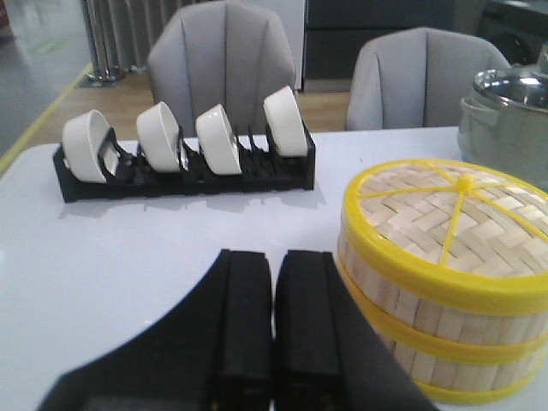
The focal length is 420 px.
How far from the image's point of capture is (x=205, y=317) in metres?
0.081

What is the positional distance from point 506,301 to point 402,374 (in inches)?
11.93

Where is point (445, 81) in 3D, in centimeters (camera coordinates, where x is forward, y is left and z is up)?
(108.7, -44.0, 26.9)

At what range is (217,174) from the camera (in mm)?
691

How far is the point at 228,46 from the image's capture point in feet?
4.897

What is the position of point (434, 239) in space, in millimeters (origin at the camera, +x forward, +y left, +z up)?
(362, -137, -45)

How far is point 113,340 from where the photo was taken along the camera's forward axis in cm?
44.1

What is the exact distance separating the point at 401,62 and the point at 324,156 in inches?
16.41

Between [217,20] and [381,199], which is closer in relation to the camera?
[381,199]

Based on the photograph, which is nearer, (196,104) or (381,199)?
(381,199)

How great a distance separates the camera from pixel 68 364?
416 millimetres

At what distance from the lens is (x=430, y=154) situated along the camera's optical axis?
0.843 meters

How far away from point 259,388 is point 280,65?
54.85 inches

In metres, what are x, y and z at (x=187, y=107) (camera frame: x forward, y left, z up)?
(1.515, 0.313, 0.285)

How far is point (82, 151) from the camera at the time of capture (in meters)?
0.634

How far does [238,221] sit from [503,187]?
359 mm

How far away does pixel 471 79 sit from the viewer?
1079 mm

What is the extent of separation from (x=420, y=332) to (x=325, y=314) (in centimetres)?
31.9

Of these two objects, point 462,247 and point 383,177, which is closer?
point 462,247

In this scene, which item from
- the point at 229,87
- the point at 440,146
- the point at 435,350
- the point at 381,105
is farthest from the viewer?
the point at 229,87

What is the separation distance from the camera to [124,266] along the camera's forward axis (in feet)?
1.775

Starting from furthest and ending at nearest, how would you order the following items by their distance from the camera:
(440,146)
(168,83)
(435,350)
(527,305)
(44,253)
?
(168,83), (440,146), (44,253), (435,350), (527,305)

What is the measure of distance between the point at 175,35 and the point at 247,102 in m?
0.329
